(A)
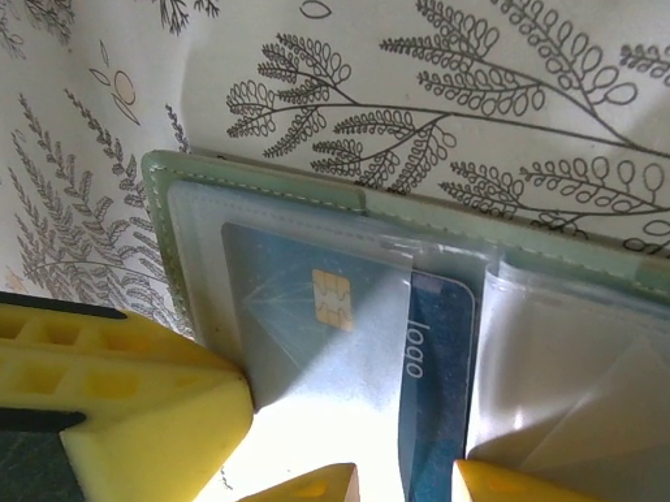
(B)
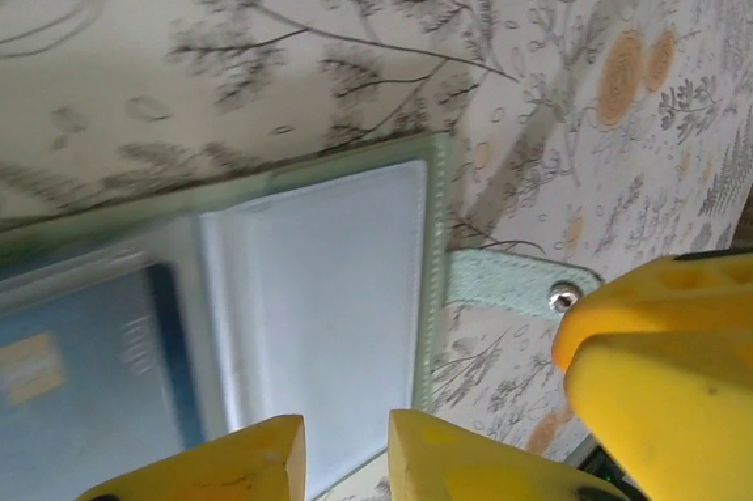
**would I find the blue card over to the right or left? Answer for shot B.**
left

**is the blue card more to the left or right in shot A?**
right

